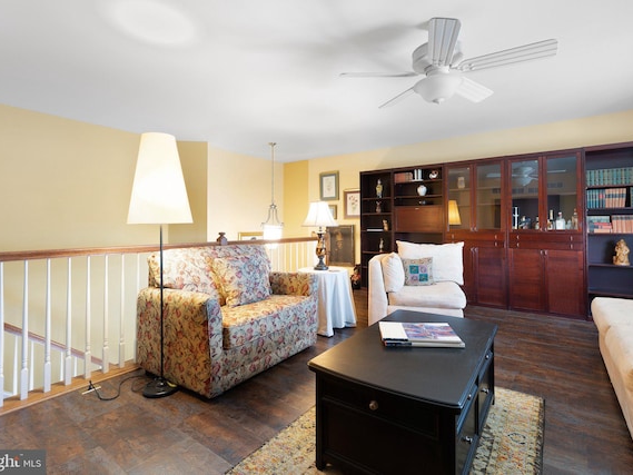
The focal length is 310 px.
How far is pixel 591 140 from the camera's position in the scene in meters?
3.65

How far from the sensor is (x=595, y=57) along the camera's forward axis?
240 centimetres

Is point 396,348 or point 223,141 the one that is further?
point 223,141

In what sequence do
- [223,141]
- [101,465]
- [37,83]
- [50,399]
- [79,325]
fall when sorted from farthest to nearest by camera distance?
[223,141], [79,325], [37,83], [50,399], [101,465]

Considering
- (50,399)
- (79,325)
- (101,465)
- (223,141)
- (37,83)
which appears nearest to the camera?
(101,465)

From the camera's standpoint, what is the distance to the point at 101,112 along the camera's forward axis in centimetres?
362

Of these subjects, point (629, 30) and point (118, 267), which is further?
point (118, 267)

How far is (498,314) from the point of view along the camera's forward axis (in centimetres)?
370

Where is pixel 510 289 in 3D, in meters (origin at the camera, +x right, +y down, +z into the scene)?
(2.41, 0.65, 3.84)

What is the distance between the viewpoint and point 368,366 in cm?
133

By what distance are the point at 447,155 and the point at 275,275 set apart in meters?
3.21

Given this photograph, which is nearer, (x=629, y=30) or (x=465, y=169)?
(x=629, y=30)

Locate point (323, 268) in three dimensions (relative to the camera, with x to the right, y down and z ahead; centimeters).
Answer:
(8, 35, 350)

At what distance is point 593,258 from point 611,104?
5.65 feet

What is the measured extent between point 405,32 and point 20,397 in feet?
11.2

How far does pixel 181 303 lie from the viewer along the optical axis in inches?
80.5

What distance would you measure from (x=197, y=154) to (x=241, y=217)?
1241 millimetres

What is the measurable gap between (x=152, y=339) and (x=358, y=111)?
300 centimetres

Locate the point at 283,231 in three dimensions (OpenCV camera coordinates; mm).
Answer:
(-660, -112, 6294)

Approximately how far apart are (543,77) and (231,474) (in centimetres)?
366

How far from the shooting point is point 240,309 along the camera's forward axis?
7.73ft

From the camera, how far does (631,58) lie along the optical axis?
2.40 m

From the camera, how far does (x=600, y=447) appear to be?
1.48m
